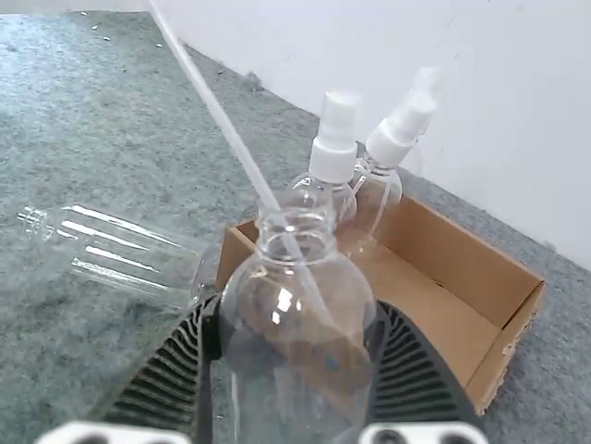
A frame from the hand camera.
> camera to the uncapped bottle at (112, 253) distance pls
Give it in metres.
0.283 metres
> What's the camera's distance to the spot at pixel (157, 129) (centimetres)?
42.0 centimetres
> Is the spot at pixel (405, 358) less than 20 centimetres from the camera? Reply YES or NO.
YES
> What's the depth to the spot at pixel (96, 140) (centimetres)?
37.9 centimetres
